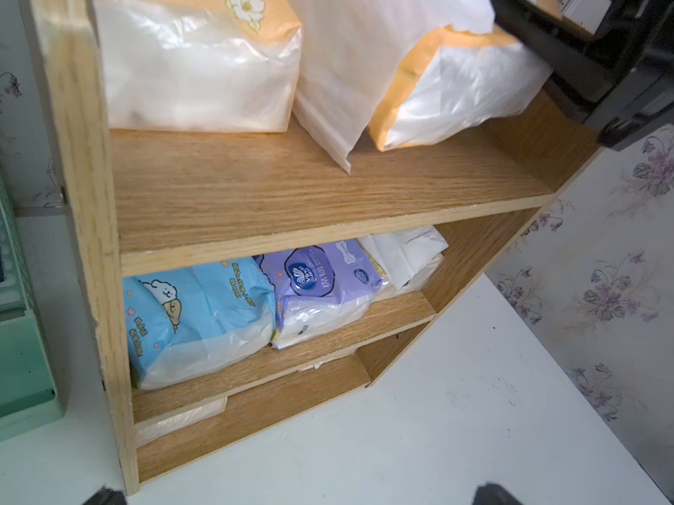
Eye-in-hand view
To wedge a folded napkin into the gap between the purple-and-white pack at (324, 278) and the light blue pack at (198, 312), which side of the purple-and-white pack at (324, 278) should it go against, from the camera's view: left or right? Left
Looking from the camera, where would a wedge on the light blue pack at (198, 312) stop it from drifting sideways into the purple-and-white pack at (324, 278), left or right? Right
